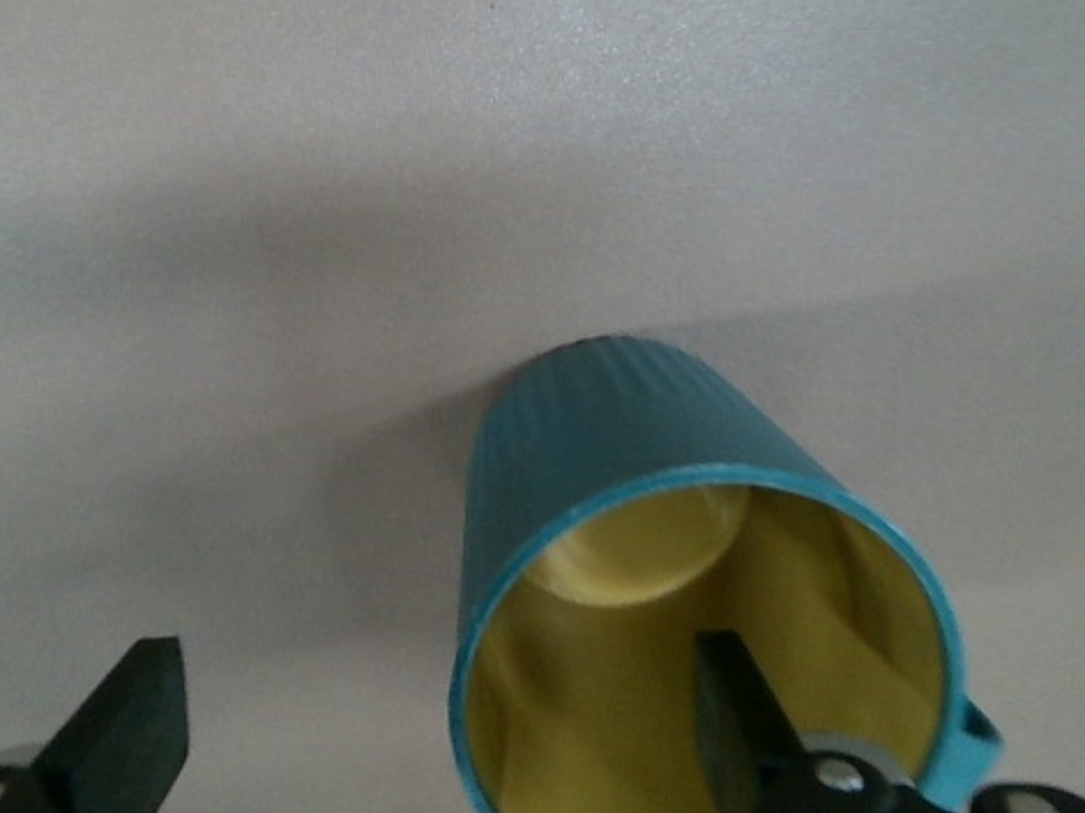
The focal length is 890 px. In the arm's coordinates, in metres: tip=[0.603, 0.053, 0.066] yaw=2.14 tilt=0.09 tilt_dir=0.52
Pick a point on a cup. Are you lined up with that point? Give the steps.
Cup: at (643, 438)
Where the gripper would land: (440, 652)
Offset right in the image: about 0.037 m
Offset up in the image: about 0.041 m
Image right, in the arm's axes = (cos(yaw), sin(yaw)) = (cos(2.14), sin(2.14)) = (-0.539, 0.842)
Image up, in the arm's axes = (-sin(yaw), cos(yaw)) = (-0.842, -0.539)
Move = offset right * image right + offset up * image up = 0.037 * (-0.539, 0.842) + 0.041 * (-0.842, -0.539) = (-0.054, 0.009) m
Target = tip + move = (0.603, 0.053) + (-0.054, 0.009) = (0.549, 0.062) m
Distance to move = sqrt((-0.054)^2 + 0.009^2) = 0.055 m
Lined up (within 0.02 m)? 0.055 >= 0.02, so no
